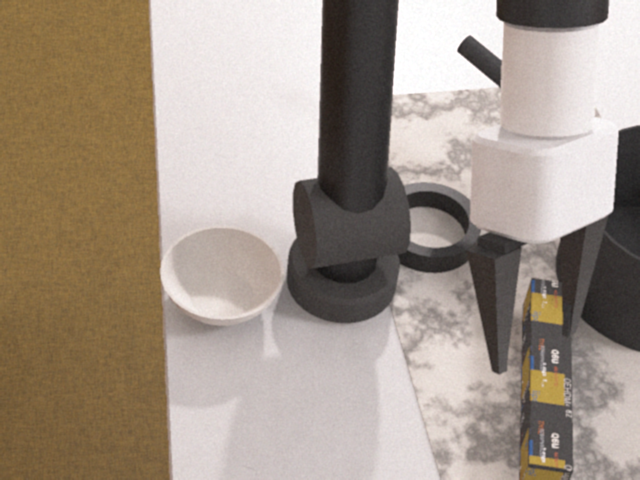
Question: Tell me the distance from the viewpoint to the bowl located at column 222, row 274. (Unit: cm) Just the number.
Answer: 119.6

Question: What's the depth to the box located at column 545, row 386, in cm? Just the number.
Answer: 108.8

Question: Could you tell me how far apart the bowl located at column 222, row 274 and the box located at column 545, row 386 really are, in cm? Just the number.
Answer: 32.1

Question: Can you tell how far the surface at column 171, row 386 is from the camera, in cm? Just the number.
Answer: 111.1

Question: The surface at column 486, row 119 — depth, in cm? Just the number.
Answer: 137.9

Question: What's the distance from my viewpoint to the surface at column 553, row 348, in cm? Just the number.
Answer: 111.7

